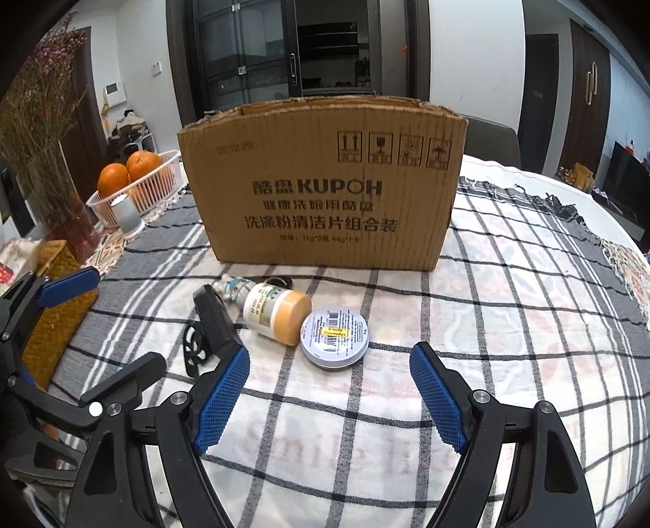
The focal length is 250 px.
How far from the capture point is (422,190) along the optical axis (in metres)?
0.172

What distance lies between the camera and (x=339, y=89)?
2470mm

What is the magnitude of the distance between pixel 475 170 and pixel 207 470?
0.650 metres

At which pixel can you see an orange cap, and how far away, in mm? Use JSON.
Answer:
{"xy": [281, 312], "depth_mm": 167}

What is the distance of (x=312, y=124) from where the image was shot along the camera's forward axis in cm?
14.7

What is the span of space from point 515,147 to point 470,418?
0.804 meters

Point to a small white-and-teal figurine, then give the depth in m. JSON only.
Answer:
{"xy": [231, 286], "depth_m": 0.206}

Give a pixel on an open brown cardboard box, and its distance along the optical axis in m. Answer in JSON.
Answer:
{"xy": [325, 182], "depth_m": 0.180}

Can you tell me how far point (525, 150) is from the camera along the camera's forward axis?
1.882 meters

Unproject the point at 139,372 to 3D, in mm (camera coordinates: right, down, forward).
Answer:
(-88, 43, 85)

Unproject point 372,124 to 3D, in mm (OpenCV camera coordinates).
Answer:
(29, -104, 142)

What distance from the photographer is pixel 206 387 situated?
3.06 inches

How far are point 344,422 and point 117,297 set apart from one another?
0.990 ft

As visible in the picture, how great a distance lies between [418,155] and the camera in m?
0.153

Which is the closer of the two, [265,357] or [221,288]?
[265,357]

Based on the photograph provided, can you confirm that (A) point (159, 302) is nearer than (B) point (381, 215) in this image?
No

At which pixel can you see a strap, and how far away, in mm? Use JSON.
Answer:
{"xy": [213, 320], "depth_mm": 176}

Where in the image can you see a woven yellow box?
[56, 305]

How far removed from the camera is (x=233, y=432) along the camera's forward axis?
5.50 inches

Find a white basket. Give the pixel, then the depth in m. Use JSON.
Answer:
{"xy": [154, 188], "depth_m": 0.384}

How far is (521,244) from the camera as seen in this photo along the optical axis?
264 millimetres

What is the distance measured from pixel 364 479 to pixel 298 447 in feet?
0.154

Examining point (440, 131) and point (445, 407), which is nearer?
point (445, 407)
